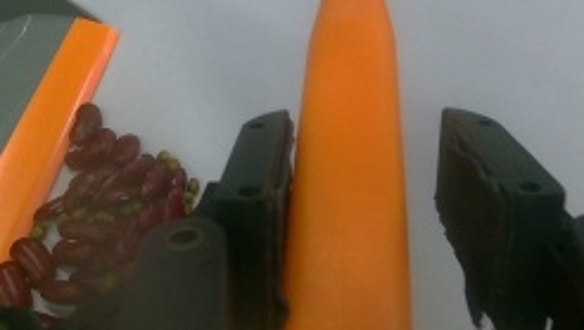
Looking through the camera, the point at (32,238) is about 16 centimeters away.
Comparing the point at (210,103) and the point at (110,286), the smaller distance from the camera belongs to the point at (110,286).
Relative to the camera, the point at (556,153) sits at a depth of 19 centimeters.
The point at (32,193) sits 17 centimeters from the camera.
The point at (530,81) appears at a camera distance of 21 centimeters.
